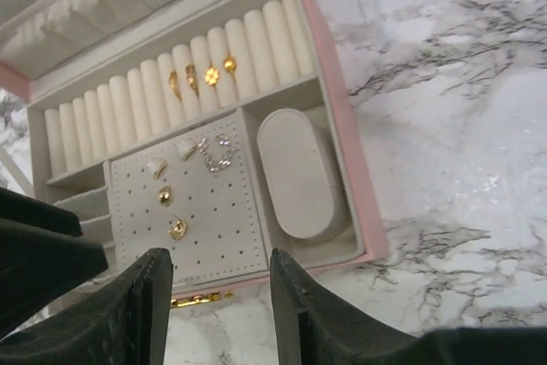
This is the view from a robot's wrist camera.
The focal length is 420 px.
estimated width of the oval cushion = 1.4 in
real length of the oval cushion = 2.9 in
